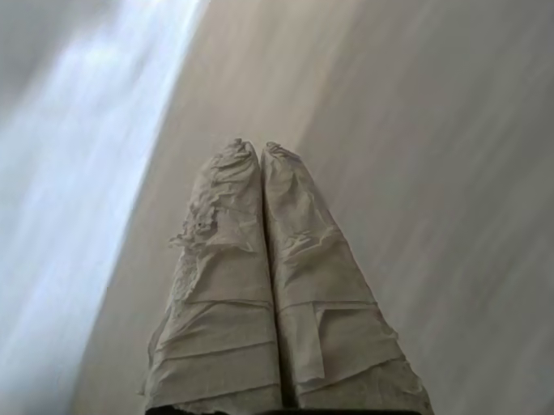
Question: Verify: pixel (50, 196) has smaller depth from the camera than pixel (496, 9).
a: Yes
b: No
Answer: b

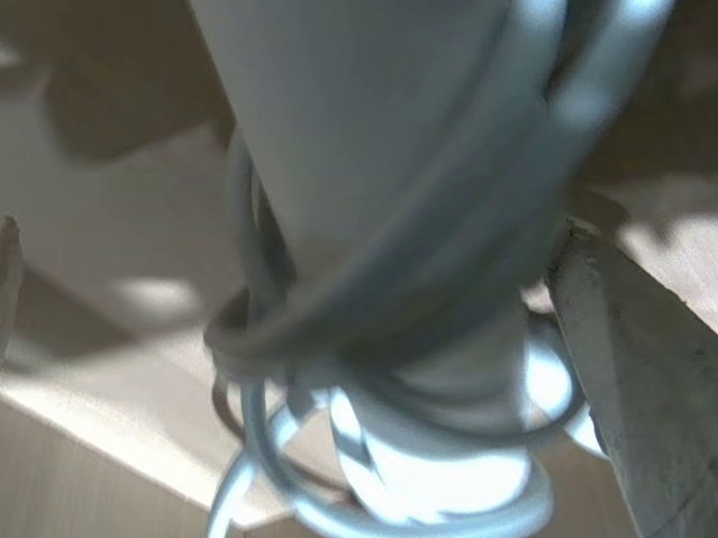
Question: Verify: pixel (11, 210) has smaller depth from the camera than pixel (12, 466).
a: No
b: Yes
Answer: b

